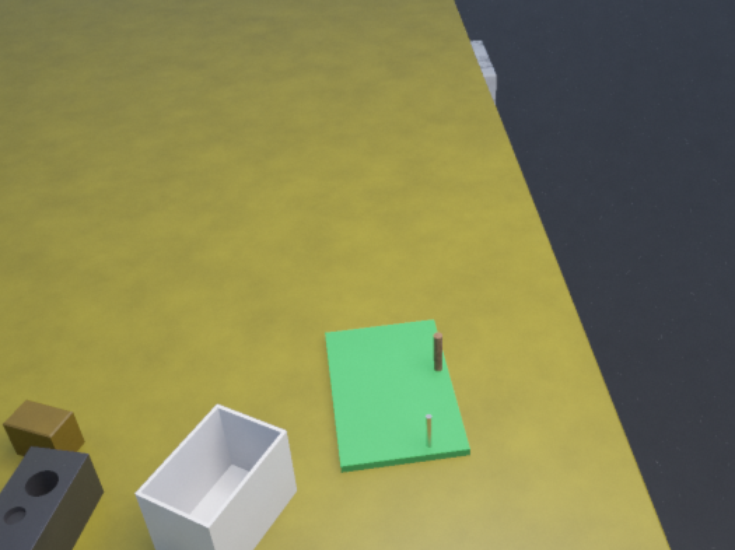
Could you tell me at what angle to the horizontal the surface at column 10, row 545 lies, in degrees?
About 0°
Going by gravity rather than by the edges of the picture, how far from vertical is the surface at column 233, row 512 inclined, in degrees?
About 0°
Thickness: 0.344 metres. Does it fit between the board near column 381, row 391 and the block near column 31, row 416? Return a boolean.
False
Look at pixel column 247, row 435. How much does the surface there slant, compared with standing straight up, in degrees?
About 0°
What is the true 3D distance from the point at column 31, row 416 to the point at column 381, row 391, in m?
About 0.323 metres
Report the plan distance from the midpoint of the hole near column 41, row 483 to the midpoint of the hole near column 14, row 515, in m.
About 0.034 metres
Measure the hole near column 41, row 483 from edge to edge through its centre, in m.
About 0.027 metres
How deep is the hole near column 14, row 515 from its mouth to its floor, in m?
About 0.006 metres
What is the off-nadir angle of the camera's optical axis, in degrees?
About 53°
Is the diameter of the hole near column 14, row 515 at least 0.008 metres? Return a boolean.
True
